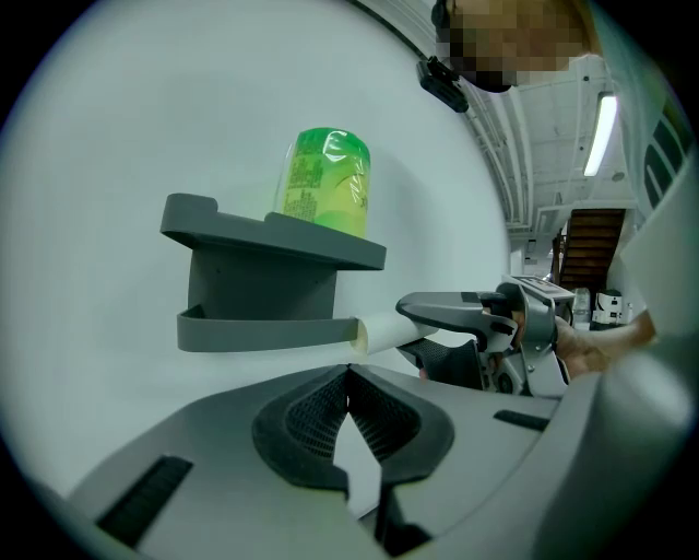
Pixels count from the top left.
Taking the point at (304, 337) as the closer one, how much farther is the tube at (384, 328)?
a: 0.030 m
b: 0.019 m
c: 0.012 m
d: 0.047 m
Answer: a: 0.030 m
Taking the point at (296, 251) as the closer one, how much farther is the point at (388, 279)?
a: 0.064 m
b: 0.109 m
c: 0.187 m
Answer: c: 0.187 m
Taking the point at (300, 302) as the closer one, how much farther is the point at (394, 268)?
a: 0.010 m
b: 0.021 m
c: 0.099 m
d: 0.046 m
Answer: c: 0.099 m
